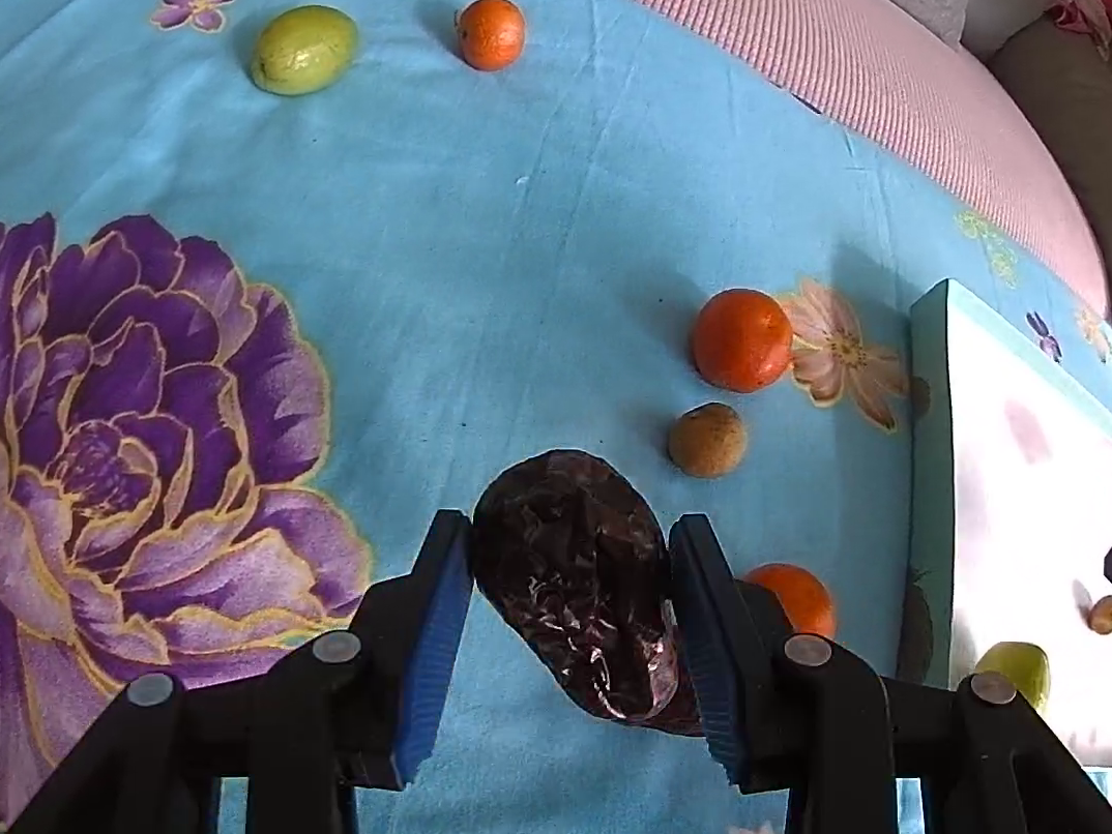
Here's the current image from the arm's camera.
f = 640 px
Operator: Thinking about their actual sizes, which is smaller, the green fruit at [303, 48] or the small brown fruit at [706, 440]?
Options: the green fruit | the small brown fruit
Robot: the small brown fruit
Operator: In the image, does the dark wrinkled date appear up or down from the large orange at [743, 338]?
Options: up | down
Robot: down
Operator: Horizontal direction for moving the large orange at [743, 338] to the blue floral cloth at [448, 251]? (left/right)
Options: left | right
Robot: left
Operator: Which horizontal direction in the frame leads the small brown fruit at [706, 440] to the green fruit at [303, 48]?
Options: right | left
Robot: left
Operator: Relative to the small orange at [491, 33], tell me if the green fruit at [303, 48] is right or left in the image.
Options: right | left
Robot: left
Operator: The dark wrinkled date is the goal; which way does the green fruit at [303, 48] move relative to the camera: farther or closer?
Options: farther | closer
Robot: closer
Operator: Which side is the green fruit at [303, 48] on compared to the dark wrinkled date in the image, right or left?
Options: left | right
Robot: left
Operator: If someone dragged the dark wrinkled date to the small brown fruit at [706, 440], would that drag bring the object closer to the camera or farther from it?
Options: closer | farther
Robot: farther
